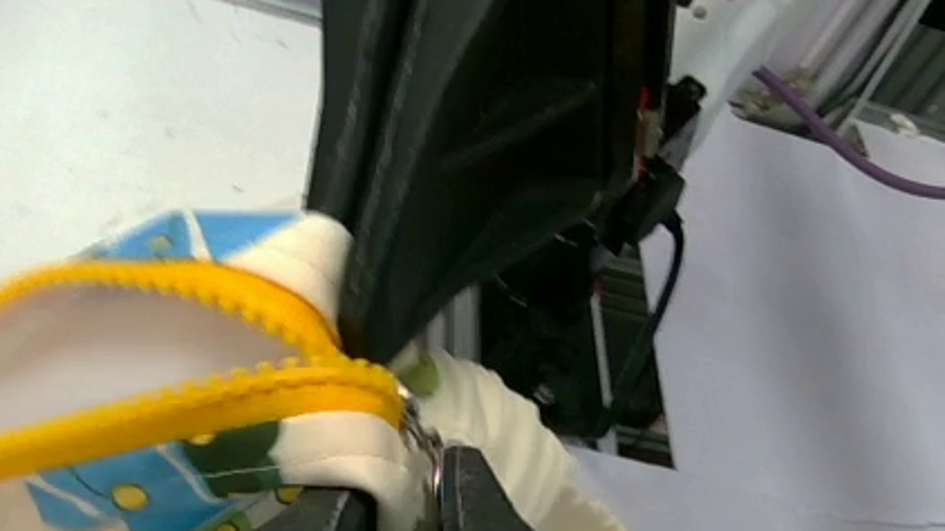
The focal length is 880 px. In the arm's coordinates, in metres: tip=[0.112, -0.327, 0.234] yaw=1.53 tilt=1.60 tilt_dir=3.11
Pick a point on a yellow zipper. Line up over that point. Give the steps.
Yellow zipper: at (319, 382)
Where the gripper would land: (413, 466)
Error right in the image: about -0.020 m
Error up in the image: about -0.006 m, ignoring height (the point only appears above the landing spot because of the viewpoint)
Image right, in the arm's axes = (cos(yaw), sin(yaw)) = (cos(1.53), sin(1.53)) = (0.041, 0.999)
Image up, in the arm's axes = (-sin(yaw), cos(yaw)) = (-0.999, 0.041)
Move = error right * image right + error up * image up = -0.020 * (0.041, 0.999) + (-0.006) * (-0.999, 0.041) = (0.005, -0.020) m
Goal = tip + move = (0.112, -0.327) + (0.005, -0.020) = (0.117, -0.347) m
Distance to move = sqrt(0.005^2 + (-0.020)^2) = 0.021 m
Lined up already (within 0.02 m)? 0.021 >= 0.02, so no
